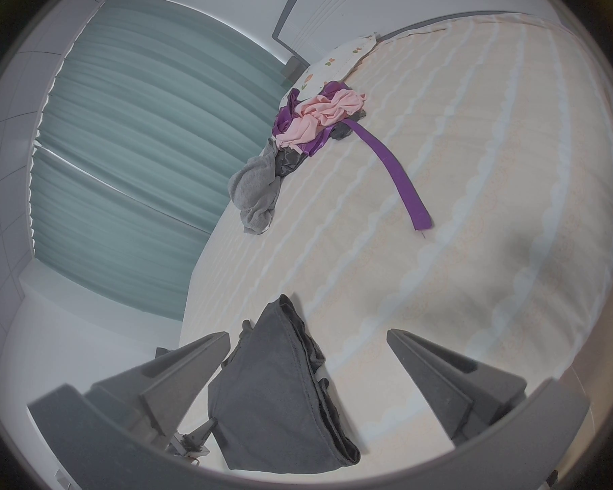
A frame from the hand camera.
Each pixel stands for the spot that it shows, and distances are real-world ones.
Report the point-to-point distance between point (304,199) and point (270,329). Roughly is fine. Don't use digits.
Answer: twenty-four centimetres
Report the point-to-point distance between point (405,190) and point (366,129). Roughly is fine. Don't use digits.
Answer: eighteen centimetres
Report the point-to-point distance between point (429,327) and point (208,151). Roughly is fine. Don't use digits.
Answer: one hundred seventy-two centimetres
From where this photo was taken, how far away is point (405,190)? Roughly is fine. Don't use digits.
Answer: seventeen centimetres
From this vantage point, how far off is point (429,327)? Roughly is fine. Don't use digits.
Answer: eleven centimetres
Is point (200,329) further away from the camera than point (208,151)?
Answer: no
